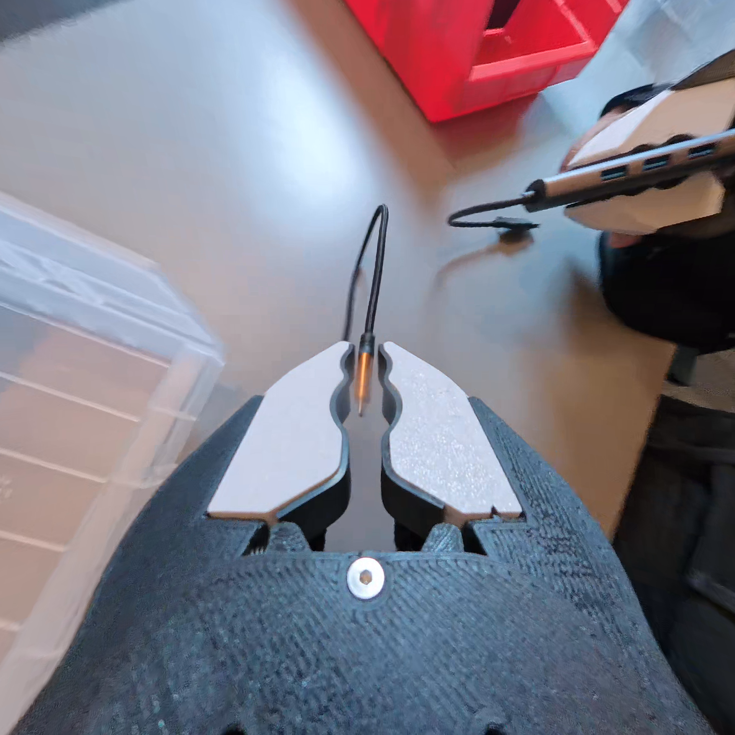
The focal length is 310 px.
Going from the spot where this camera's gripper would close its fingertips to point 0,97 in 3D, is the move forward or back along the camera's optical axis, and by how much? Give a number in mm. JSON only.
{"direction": "forward", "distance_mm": 50}

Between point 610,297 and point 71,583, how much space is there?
1.414 feet

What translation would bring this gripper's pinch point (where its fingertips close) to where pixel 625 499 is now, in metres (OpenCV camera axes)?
(0.225, 0.124, 0.125)

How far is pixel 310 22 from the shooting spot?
0.929 ft

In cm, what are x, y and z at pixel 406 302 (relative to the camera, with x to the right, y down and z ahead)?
(3.1, -5.2, 24.7)

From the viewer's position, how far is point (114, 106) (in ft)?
0.703

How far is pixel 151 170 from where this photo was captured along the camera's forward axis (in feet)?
0.696

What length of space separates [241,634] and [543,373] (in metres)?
0.286

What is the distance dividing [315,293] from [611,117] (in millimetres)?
226

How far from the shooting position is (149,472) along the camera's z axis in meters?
0.134

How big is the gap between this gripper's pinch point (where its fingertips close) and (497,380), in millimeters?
156

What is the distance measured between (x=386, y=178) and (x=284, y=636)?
0.999ft

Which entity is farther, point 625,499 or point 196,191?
point 625,499

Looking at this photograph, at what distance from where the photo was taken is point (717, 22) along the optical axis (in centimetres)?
43.0

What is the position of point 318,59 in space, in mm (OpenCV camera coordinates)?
(-44, -276, 276)

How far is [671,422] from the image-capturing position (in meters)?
0.302

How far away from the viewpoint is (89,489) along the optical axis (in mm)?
165

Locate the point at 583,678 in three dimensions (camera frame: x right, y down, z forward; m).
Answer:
(0.028, 0.041, 0.040)

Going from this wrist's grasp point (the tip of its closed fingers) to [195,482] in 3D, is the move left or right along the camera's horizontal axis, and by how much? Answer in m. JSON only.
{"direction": "left", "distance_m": 0.038}

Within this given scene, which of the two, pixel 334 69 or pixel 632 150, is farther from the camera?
pixel 334 69

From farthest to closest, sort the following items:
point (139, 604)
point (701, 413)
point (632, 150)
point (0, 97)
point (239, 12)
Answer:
1. point (701, 413)
2. point (239, 12)
3. point (0, 97)
4. point (632, 150)
5. point (139, 604)

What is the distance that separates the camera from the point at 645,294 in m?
0.303

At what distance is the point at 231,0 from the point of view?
263 millimetres

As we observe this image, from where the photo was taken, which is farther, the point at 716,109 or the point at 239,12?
the point at 239,12

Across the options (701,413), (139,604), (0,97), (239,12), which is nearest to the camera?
(139,604)

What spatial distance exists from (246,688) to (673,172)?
253 millimetres

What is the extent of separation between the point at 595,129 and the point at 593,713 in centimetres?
28.8
